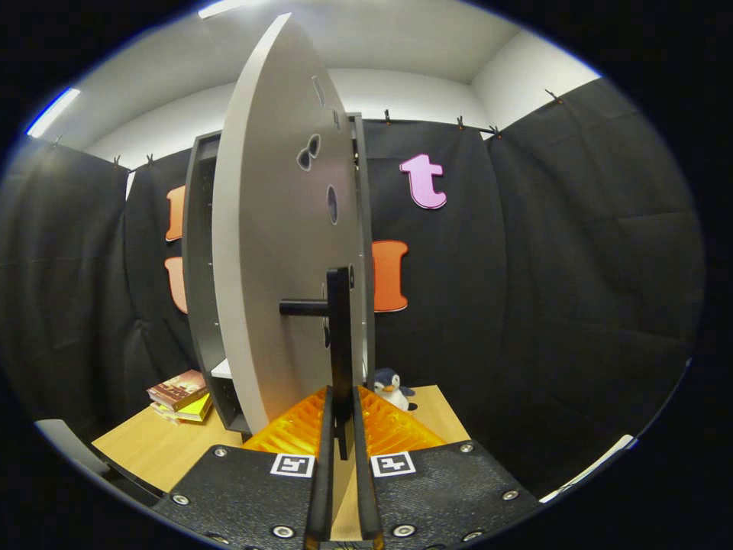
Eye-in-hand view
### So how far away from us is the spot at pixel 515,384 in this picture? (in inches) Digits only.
34.1

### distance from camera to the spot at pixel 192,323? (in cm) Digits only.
42.3

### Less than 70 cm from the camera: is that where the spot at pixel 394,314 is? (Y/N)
N.

